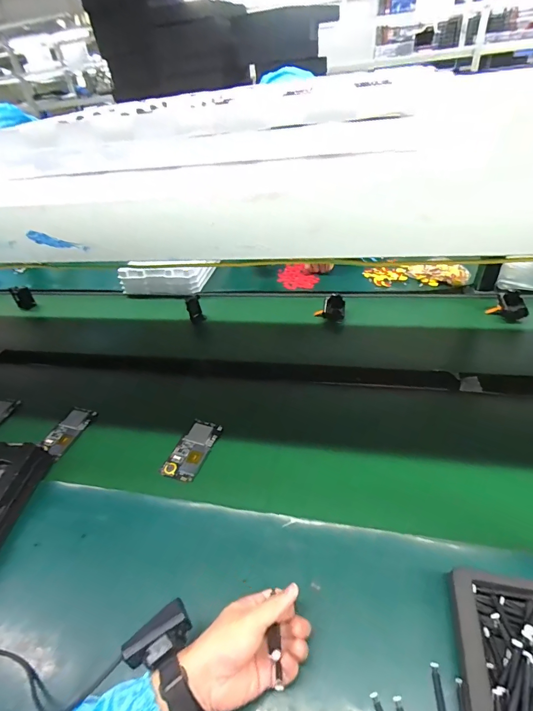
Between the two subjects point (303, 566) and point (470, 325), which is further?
point (470, 325)

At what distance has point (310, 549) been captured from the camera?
51.2 centimetres

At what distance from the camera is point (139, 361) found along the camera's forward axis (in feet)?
3.50

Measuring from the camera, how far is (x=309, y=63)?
2038 millimetres

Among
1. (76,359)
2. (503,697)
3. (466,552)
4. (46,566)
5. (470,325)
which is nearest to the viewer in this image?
(503,697)

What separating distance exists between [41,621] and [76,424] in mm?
338

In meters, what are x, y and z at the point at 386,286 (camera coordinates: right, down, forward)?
(0.333, -0.190, 1.006)

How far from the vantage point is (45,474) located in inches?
25.06

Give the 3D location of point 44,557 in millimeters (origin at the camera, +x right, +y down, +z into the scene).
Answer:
(-337, 306, 552)

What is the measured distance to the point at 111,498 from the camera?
589 mm

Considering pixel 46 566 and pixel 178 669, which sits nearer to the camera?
pixel 178 669

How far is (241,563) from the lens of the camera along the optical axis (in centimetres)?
50.9

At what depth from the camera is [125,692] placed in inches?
14.15

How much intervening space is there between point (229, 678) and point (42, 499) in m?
0.42

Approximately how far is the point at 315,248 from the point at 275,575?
0.47 metres

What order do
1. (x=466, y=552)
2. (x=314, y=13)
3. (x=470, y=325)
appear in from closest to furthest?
(x=466, y=552), (x=470, y=325), (x=314, y=13)

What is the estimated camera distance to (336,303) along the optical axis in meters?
0.93

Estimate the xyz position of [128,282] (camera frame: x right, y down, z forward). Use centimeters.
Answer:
(-41.3, -21.8, 108.9)

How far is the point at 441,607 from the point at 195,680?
0.944ft

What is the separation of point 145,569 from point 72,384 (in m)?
0.69

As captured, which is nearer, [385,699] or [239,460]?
[385,699]

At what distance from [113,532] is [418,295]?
0.82 meters

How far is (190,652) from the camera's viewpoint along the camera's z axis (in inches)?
14.67
